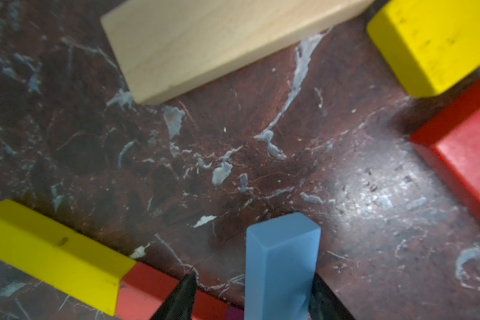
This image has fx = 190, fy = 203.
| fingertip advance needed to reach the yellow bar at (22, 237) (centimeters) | 1.9 |
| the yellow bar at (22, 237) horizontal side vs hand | left |
